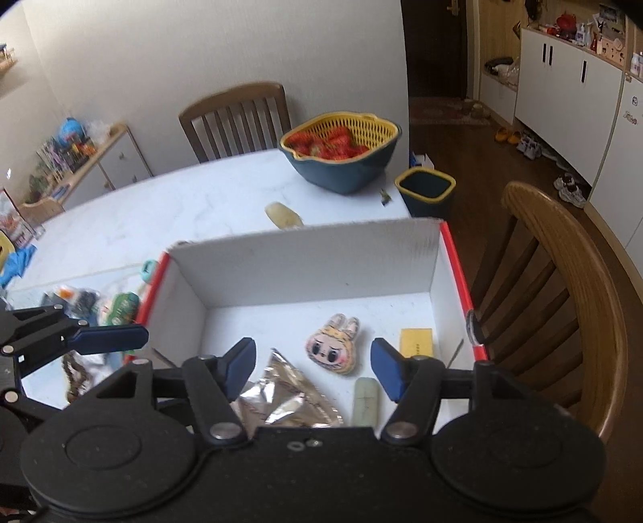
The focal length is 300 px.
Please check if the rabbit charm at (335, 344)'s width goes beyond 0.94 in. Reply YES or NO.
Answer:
YES.
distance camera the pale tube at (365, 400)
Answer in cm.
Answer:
25.1 cm.
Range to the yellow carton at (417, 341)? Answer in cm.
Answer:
26.1 cm.
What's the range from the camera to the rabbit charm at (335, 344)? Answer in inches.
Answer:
10.9 in.
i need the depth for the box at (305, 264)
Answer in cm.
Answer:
30.4 cm.
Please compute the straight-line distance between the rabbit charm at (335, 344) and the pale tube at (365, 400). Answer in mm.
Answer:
60 mm.
